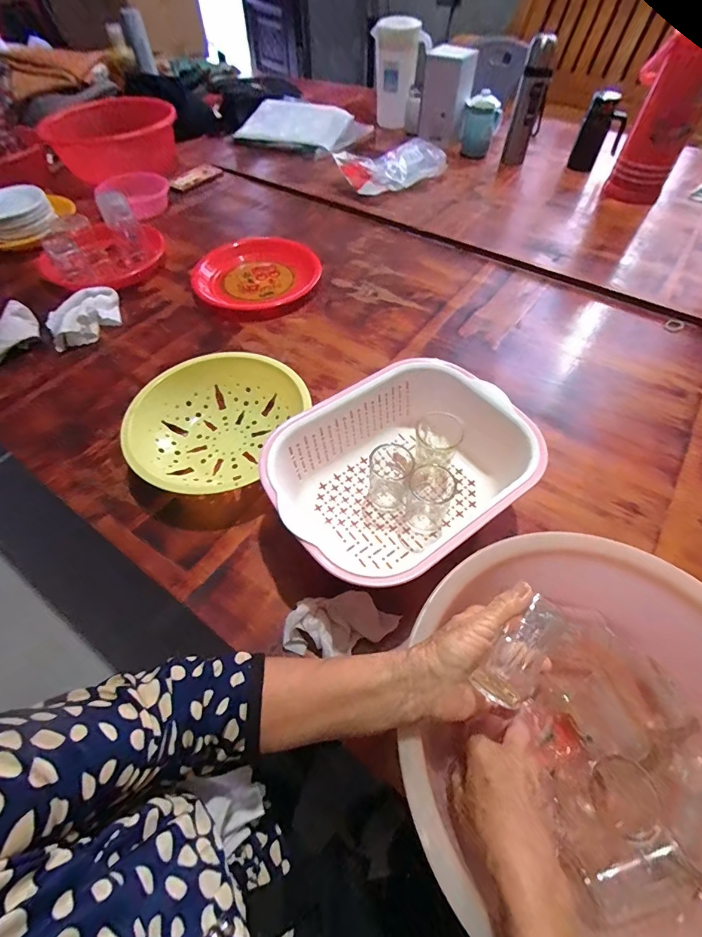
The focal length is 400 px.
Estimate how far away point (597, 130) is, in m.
1.043
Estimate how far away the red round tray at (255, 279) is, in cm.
83.8
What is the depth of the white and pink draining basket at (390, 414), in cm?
50.5
